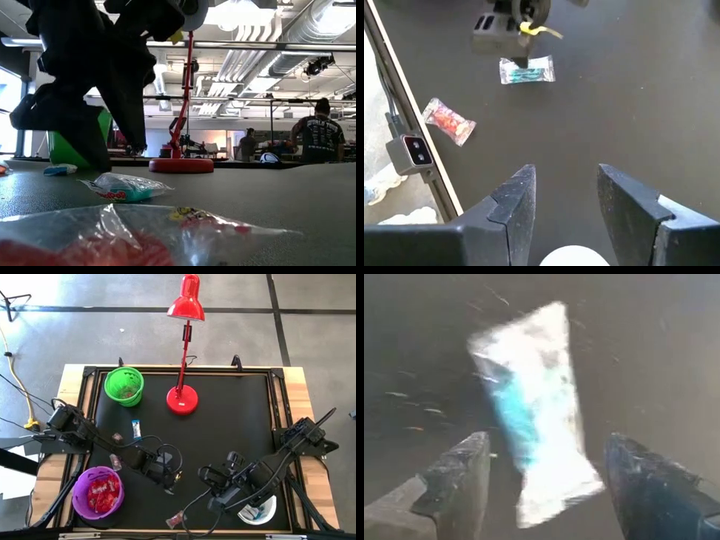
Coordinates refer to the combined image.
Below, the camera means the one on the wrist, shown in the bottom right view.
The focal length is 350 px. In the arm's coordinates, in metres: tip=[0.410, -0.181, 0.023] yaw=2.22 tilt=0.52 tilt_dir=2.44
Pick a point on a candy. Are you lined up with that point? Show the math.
Candy: pixel (533, 399)
Spot straight below the gripper: (516, 428)
Gap right in the picture ≈ 0.006 m
Gap up in the picture ≈ 0.012 m
Picture right, in the arm's axes = (cos(yaw), sin(yaw)) = (cos(2.22), sin(2.22)) = (-0.605, 0.797)
Picture up, in the arm's axes = (-sin(yaw), cos(yaw)) = (-0.797, -0.605)
Move = gap right × picture right + gap up × picture up = 0.006 × (-0.605, 0.797) + 0.012 × (-0.797, -0.605) = (-0.013, -0.002) m
Goal = tip + move = (0.410, -0.181) + (-0.013, -0.002) = (0.397, -0.183) m
Length of the move = √((-0.013)² + (-0.002)²) = 0.013 m
Lined up (within 0.02 m)? 0.013 < 0.02, so yes
